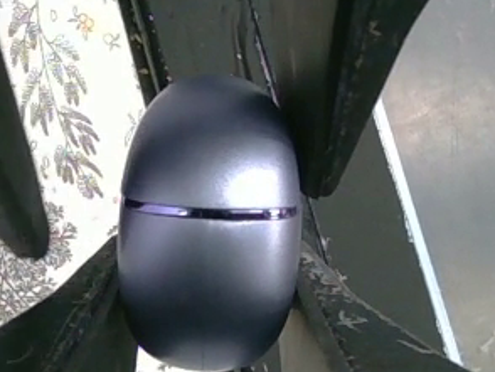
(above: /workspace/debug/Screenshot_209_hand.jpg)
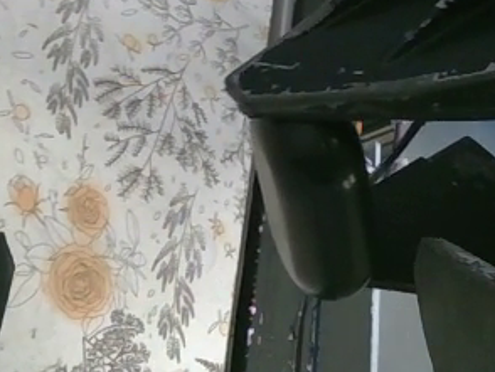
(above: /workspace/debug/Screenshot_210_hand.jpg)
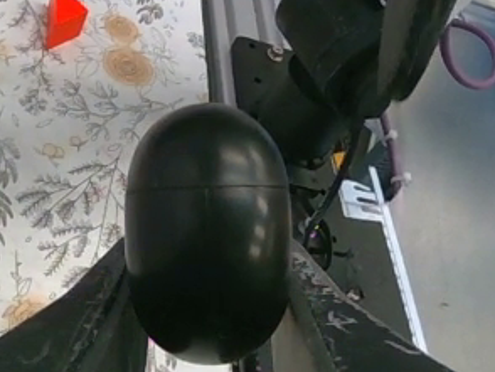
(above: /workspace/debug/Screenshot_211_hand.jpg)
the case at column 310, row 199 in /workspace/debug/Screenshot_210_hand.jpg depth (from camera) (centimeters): 17.2
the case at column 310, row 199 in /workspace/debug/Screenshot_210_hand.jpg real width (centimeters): 2.6
